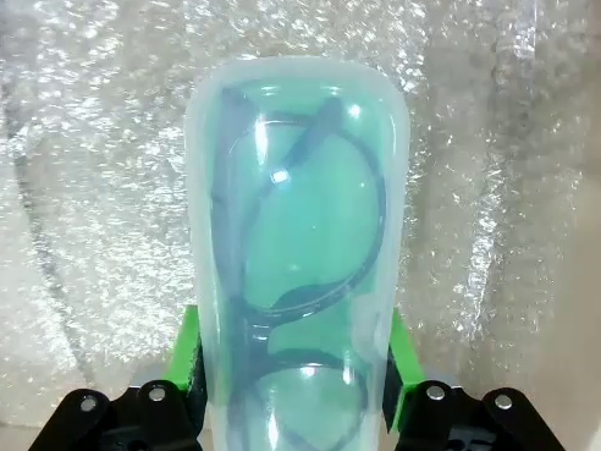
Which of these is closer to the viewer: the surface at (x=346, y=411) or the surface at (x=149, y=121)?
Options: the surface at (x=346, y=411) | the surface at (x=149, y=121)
the surface at (x=346, y=411)
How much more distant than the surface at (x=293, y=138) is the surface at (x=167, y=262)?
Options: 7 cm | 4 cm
7 cm
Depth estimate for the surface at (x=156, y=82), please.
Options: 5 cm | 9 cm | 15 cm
15 cm
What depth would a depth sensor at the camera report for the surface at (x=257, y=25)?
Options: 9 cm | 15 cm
15 cm
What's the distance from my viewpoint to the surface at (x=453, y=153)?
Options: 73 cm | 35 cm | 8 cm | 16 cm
16 cm
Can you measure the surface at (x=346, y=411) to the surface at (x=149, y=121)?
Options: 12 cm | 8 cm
12 cm
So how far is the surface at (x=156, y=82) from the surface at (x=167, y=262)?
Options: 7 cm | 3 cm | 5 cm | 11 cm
7 cm
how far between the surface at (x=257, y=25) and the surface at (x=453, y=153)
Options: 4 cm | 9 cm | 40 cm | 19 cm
9 cm
